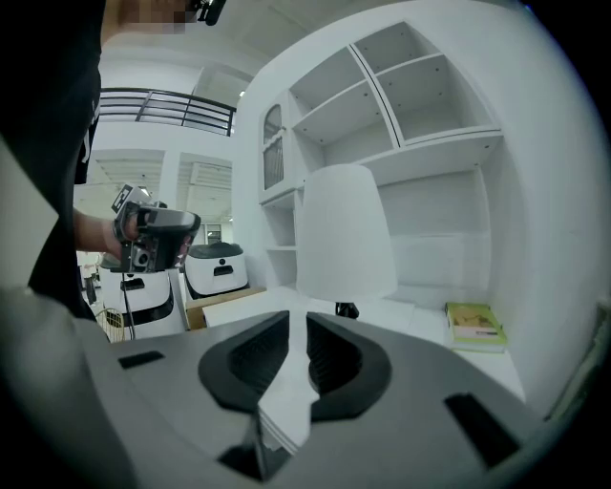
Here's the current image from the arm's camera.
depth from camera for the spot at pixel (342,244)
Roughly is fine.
0.16 meters
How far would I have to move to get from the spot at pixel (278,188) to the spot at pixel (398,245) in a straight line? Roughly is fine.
0.59 meters
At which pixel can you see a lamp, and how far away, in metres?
(346,234), 0.16 meters
